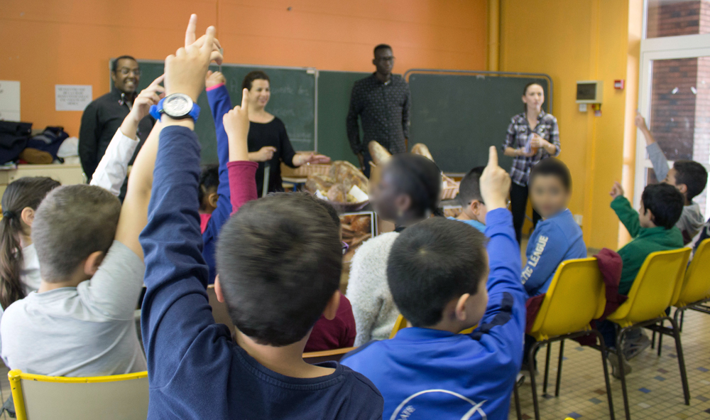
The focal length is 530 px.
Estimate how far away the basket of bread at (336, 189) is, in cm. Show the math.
Edges: (305, 186), (368, 186)
True size ≈ 29.0 cm
Apparent size = 368 − 305 = 63 px
Distance = focal length × true size ÷ apparent size = 530 × 29.0 ÷ 63 = 244.0 cm
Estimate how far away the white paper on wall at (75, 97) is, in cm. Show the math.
Edges: (55, 98), (92, 98)
True size ≈ 33.1 cm
Apparent size = 92 − 55 = 37 px
Distance = focal length × true size ÷ apparent size = 530 × 33.1 ÷ 37 = 474.1 cm
